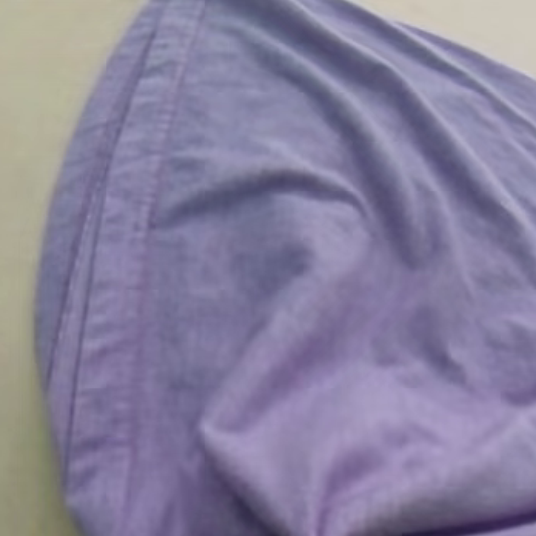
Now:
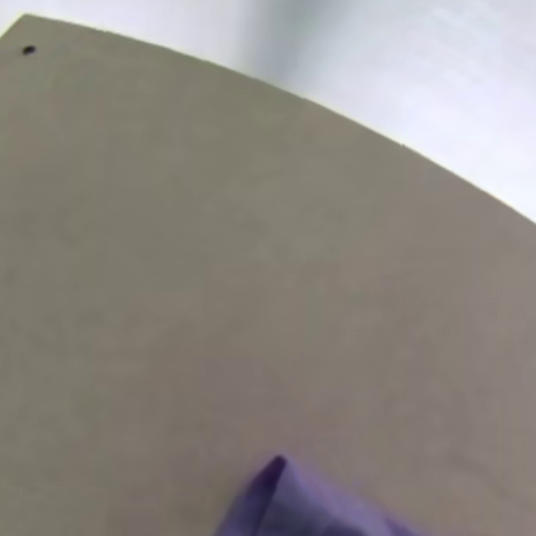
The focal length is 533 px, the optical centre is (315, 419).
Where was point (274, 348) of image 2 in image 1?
out of view
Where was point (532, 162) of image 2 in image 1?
out of view
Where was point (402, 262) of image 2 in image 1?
out of view
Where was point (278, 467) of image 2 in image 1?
out of view
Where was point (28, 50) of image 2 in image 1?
out of view
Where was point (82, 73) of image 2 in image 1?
out of view
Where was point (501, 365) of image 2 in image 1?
out of view
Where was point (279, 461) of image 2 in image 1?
out of view
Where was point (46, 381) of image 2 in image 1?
out of view
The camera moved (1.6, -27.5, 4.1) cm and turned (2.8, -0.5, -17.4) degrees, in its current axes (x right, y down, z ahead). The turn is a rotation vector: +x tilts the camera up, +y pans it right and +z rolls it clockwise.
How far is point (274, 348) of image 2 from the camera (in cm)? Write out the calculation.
Same point in image 1: out of view, so can't triangulate
Estimated depth ≈ 20.0 cm
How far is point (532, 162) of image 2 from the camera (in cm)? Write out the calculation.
Same point in image 1: out of view, so can't triangulate
Estimated depth ≈ 28.6 cm
